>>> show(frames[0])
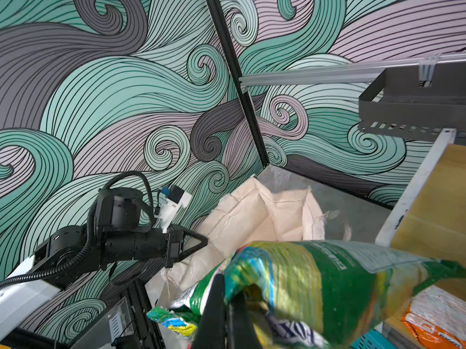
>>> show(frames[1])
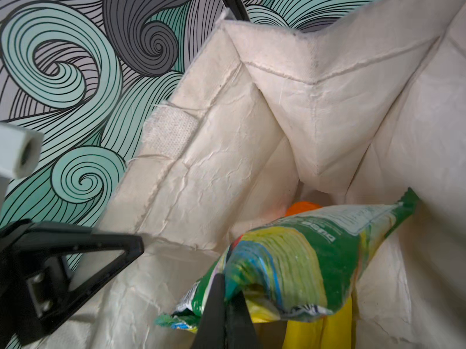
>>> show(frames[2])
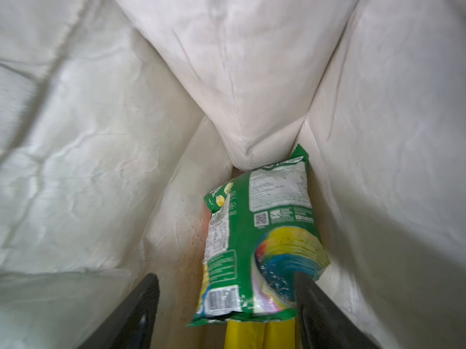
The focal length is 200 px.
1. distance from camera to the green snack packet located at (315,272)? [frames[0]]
About 9.0 centimetres.
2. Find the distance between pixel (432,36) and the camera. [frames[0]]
About 35.7 centimetres.
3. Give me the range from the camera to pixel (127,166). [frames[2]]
About 13.0 centimetres.
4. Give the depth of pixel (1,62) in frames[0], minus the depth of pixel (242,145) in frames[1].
20.1 centimetres.
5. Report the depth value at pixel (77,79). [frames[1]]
About 36.0 centimetres.
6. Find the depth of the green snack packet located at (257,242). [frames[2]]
About 17.0 centimetres.
